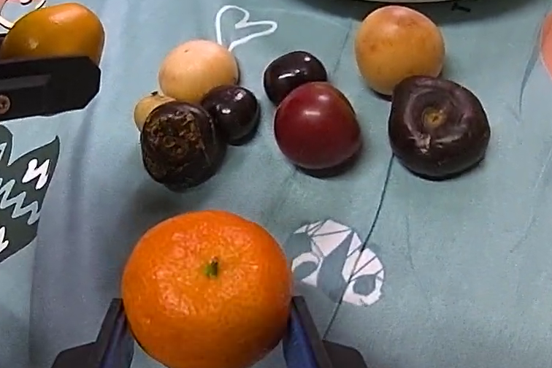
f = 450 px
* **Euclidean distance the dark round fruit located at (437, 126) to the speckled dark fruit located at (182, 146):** 0.118 m.
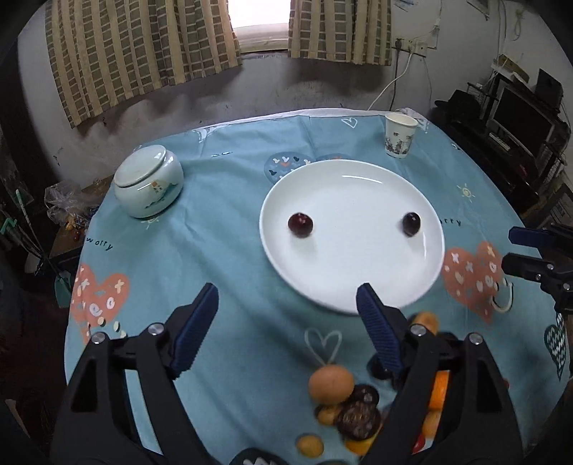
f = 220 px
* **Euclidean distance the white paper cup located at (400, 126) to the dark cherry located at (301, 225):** 0.288 m.
